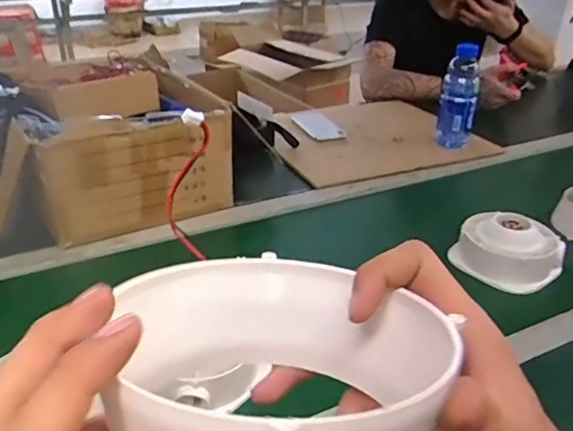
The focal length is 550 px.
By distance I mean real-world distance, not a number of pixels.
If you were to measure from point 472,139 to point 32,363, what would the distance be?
116.7 cm

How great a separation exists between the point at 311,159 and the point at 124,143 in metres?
0.553

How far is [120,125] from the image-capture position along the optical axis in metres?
0.770

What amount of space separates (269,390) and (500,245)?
588 mm

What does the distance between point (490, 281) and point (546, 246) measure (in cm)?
8.7

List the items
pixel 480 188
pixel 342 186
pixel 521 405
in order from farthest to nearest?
pixel 480 188 → pixel 342 186 → pixel 521 405

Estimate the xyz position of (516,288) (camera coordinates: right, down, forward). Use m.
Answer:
(0.313, 0.099, 0.763)

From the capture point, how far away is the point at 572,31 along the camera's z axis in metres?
1.883

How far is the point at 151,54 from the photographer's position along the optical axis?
3.640ft

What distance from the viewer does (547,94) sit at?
4.675 ft

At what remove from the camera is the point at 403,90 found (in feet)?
4.642

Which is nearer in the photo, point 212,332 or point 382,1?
point 212,332

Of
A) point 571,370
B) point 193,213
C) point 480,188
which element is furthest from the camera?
point 480,188

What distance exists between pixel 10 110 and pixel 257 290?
69.9 centimetres

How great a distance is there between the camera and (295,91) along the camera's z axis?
261.2 centimetres

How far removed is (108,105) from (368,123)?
686 mm

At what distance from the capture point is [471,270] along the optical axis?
0.794m

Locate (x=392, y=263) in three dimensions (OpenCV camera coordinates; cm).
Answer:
(4.5, 2.0, 23.6)

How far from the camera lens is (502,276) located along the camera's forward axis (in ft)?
2.531

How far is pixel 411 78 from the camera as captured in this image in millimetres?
1410

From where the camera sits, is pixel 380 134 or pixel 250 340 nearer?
pixel 250 340

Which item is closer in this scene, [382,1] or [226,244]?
[226,244]

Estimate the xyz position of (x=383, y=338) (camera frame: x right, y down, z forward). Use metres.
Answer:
(0.042, 0.054, 0.243)
